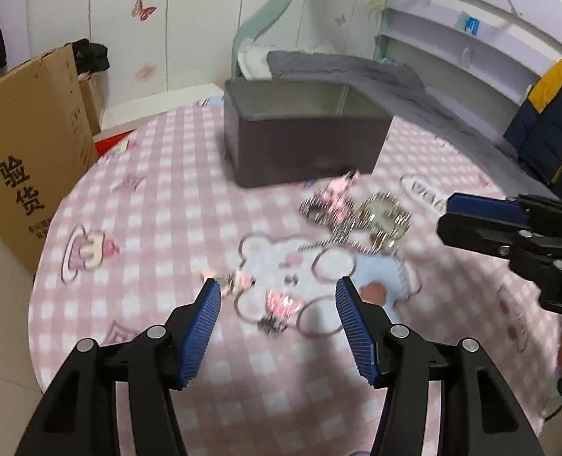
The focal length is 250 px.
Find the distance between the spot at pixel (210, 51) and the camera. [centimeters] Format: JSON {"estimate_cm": 109.0}
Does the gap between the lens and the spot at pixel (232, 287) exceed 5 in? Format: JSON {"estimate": true}
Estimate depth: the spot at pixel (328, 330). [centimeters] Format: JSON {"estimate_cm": 14.0}
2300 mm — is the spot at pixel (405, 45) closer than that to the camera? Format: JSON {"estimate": true}
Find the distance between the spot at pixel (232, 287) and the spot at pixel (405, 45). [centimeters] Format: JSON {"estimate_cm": 205.2}
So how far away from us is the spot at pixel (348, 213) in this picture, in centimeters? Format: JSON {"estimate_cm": 20.6}
